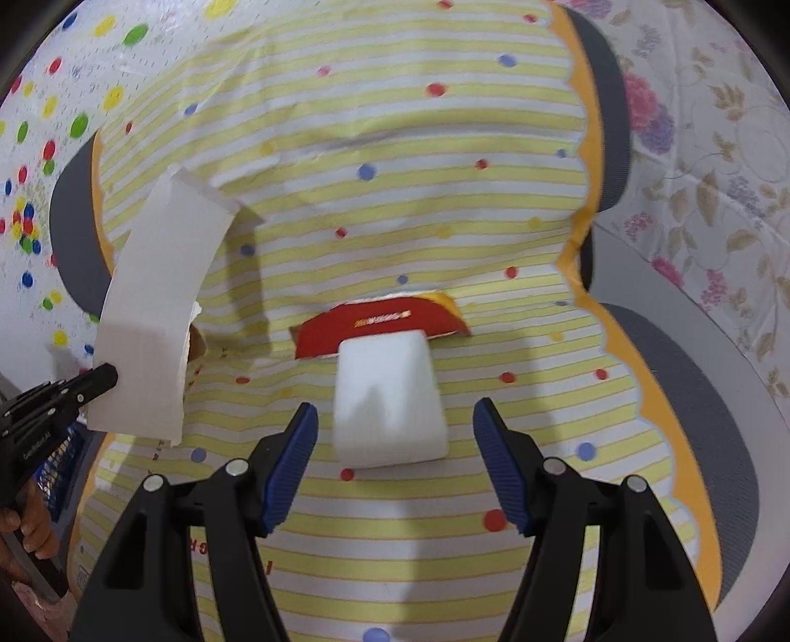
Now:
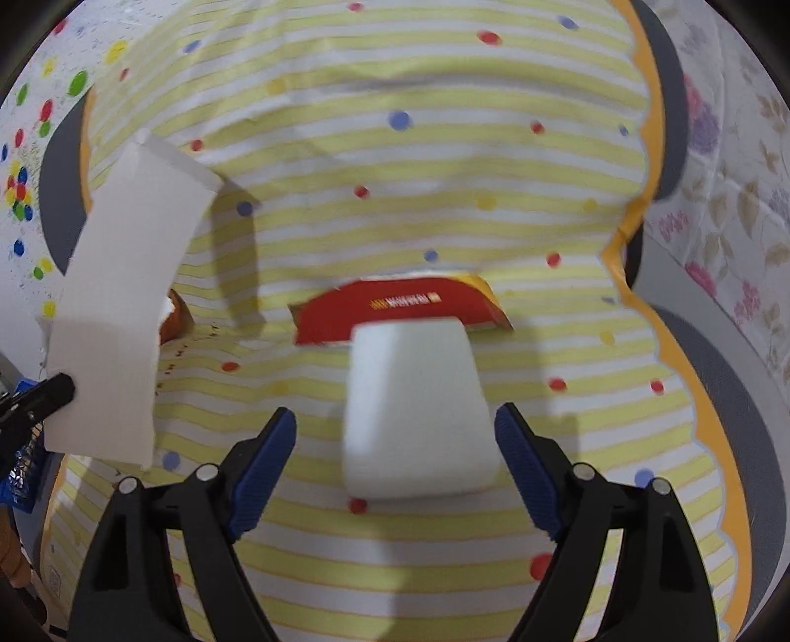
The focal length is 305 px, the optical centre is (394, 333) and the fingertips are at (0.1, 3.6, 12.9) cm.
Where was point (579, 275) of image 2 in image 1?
[537, 283]
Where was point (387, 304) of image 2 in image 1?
[367, 322]
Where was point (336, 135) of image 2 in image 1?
[317, 188]
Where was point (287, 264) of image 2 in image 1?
[286, 294]
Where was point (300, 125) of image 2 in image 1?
[288, 181]
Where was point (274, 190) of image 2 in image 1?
[271, 234]
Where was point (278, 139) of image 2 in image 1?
[271, 193]
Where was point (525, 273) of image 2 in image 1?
[486, 286]
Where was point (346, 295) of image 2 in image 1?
[335, 316]
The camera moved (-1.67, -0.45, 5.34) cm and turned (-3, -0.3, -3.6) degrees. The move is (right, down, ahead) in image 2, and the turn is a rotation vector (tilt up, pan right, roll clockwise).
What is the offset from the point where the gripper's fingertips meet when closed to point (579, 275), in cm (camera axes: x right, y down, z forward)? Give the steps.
In image 1: (537, 283)
Lens distortion: too large to triangulate
Estimated depth ≈ 24.9 cm
Right of the camera ≈ 17.8 cm
Down from the camera ≈ -5.5 cm
From the fingertips = (right, down, depth) - fingertips = (17.8, -5.5, 24.9) - (0.1, 3.6, 12.9) = (17.7, -9.1, 12.0) cm
Between the fingers? no
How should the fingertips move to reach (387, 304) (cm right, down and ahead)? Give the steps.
In image 1: (367, 322)
Lens distortion: small
Corrected for the turn = (367, 322) rotated by (3, 0.3, 3.6) degrees = (370, 304)
Parallax in x = 370 - 387 = -17 px
Pixels from centre = 370 - 394 = -24 px
Depth = (focal length · move right - pixels from centre · move ahead) / parallax = (305 · (-1.67) - (-24) · 5.34) / (-17) = (-509.35 - (-128.16)) / (-17) = -381.19 / (-17) = 22.4 cm
Right of the camera = (x - centre x) · depth / focal length = (387 - 394) · 22.4 / 305 = -0.5 cm
Down from the camera = (y - centre y) · depth / focal length = (304 - 333) · 22.4 / 305 = -2.1 cm
From the fingertips = (right, down, depth) - fingertips = (-0.5, -2.1, 22.4) - (0.1, 3.6, 12.9) = (-0.6, -5.7, 9.5) cm
Between the fingers? no
